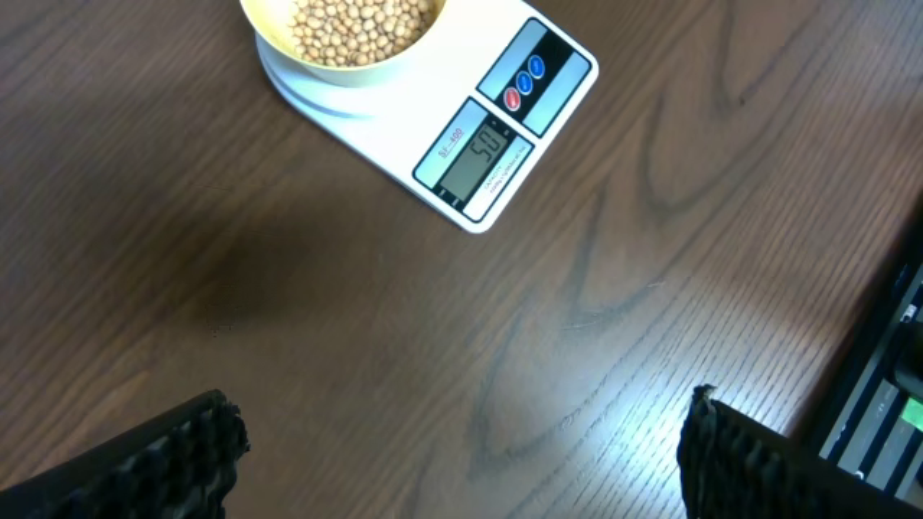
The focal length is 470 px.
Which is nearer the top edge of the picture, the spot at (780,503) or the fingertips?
The fingertips.
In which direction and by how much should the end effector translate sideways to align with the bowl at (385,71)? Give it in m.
0.045 metres left.
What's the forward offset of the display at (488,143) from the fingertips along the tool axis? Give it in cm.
Approximately 24.4 centimetres.
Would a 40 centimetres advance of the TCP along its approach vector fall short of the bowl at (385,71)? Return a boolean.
False
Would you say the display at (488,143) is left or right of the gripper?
Right.
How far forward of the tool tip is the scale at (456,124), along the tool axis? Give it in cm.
Approximately 24.7 centimetres.
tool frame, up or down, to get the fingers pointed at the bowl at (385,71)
Up.
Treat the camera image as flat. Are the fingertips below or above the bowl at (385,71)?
Below.
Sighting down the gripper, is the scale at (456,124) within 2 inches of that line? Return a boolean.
True
